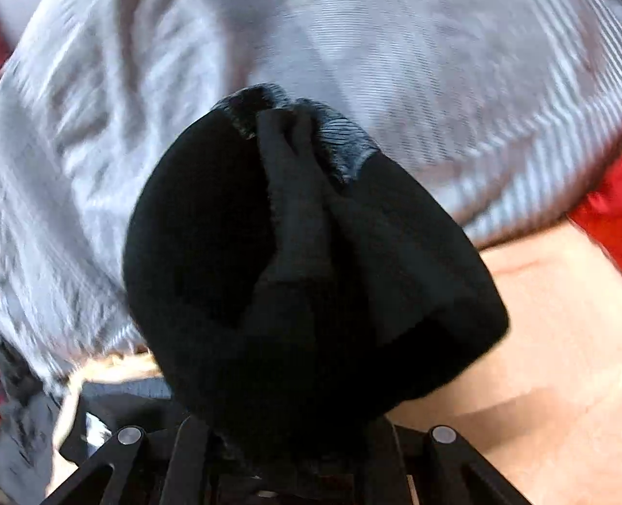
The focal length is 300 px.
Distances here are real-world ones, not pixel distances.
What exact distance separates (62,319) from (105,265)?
21.6 cm

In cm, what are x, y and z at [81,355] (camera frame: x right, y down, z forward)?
(-49.8, 21.7, 47.3)

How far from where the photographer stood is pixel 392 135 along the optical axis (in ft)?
0.830

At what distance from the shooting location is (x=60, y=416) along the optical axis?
1.528ft

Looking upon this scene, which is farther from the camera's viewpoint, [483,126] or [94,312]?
[94,312]

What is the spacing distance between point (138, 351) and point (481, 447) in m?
0.534

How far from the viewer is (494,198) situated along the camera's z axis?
26.7 centimetres

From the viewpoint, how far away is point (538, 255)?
10.47 inches

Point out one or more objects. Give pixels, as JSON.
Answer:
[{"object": "peach sheet", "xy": [558, 384]}, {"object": "black pants", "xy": [301, 277]}, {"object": "grey-and-white striped duvet", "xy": [291, 45]}]

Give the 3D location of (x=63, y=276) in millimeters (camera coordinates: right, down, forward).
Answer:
(-404, 29, 360)

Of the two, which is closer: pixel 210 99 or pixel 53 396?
pixel 210 99

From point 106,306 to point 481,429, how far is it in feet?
1.710

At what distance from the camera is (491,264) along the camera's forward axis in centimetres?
28.7

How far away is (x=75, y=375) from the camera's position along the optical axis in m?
0.519

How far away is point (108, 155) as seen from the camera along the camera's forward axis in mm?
287

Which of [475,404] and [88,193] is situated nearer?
[475,404]

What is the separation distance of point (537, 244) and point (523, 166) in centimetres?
9.2

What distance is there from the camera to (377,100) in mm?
239
